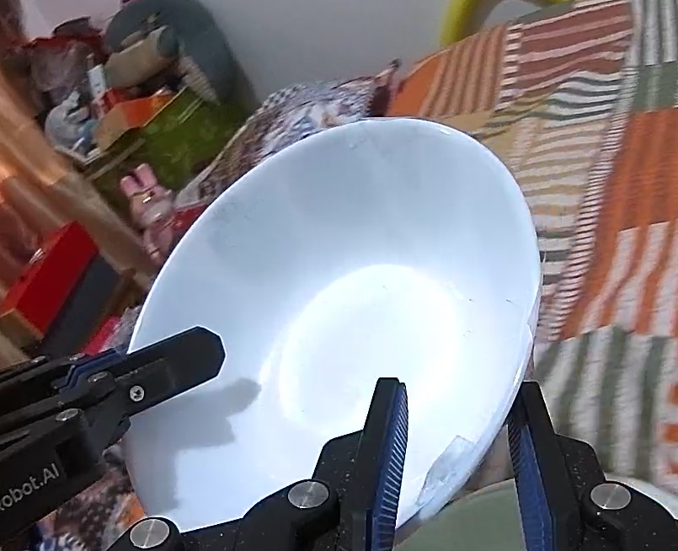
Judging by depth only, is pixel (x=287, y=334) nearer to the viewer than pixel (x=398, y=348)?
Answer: No
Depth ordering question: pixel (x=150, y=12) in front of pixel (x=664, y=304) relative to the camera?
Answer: No
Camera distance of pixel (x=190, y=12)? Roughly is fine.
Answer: Approximately 1519 mm
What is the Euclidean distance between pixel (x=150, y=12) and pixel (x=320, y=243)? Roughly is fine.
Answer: Approximately 1717 mm
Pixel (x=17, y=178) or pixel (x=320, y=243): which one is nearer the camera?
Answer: Pixel (x=320, y=243)
